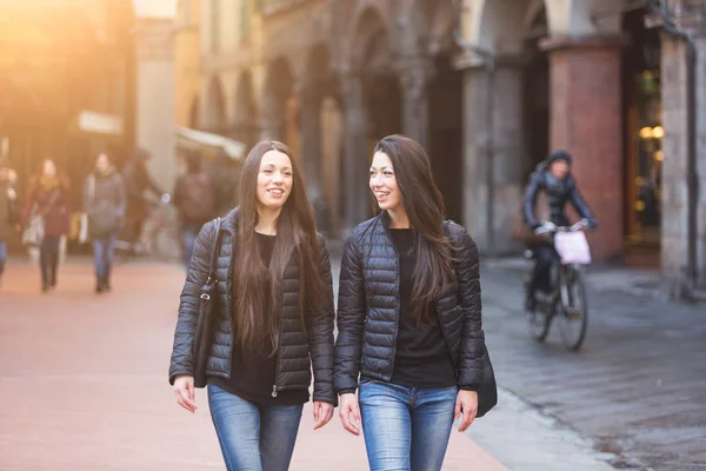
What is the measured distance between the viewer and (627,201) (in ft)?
89.6

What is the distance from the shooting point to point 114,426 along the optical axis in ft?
25.0

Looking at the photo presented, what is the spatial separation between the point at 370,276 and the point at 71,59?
2213 cm

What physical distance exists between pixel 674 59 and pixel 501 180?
8.48 meters

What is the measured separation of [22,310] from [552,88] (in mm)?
8871

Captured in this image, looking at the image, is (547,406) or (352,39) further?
(352,39)

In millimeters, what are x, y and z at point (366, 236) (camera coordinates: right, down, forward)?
(41, 2, 4539)

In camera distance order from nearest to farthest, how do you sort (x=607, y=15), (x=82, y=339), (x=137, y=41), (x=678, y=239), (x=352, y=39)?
(x=82, y=339) → (x=678, y=239) → (x=607, y=15) → (x=137, y=41) → (x=352, y=39)

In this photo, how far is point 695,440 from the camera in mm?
7469

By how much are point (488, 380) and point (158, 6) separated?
2137 centimetres

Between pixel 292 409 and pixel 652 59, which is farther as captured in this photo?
pixel 652 59

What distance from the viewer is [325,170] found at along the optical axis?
44.8 meters

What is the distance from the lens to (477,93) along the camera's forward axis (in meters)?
24.3

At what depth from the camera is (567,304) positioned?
1145 centimetres

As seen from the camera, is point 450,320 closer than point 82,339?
Yes

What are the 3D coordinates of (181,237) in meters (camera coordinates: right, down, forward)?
(-1.85, 0.02, 16.38)

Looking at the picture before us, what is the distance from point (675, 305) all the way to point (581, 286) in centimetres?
470

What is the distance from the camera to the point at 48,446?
7.00 meters

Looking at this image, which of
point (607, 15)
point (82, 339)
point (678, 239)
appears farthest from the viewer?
point (607, 15)

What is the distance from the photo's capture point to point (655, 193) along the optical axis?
96.5ft

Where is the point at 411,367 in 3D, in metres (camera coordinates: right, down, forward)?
(0.17, 0.39, 4.43)

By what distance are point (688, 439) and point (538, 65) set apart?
21145 millimetres

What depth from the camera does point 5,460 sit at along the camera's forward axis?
6.65 metres
